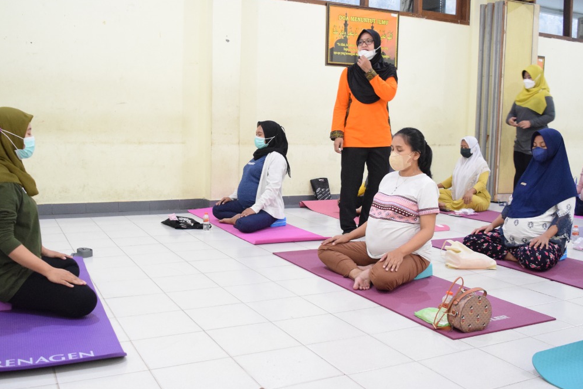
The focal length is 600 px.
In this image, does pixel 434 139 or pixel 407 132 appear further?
pixel 434 139

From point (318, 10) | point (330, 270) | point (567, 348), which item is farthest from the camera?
point (318, 10)

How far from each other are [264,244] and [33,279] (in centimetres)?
221

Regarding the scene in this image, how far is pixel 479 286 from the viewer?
12.0 ft

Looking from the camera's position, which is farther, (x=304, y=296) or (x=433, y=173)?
(x=433, y=173)

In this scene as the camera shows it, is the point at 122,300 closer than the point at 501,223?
Yes

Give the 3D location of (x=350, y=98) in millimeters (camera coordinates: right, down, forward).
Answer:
(476, -778, 4861)

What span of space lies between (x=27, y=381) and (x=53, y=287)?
574mm

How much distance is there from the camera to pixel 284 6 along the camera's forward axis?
661 centimetres

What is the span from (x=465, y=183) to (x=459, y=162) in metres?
0.29

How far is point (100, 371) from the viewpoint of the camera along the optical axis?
7.45ft

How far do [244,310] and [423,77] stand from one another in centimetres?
534

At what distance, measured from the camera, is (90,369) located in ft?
7.51

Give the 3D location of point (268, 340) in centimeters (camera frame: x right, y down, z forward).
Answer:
(-10, 64, 266)

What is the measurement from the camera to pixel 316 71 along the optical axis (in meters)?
6.90

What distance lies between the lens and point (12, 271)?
2.67 metres

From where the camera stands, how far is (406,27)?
738 cm

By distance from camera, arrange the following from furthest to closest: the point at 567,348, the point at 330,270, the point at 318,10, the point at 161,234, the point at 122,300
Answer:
the point at 318,10 > the point at 161,234 > the point at 330,270 > the point at 122,300 > the point at 567,348

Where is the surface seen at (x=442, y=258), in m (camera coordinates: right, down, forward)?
(1.09, 0.46, 4.36)

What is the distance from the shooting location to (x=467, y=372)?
2372 millimetres

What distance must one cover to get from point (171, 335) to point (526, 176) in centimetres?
277

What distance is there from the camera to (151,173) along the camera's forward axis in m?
6.17

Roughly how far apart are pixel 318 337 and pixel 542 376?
93 cm
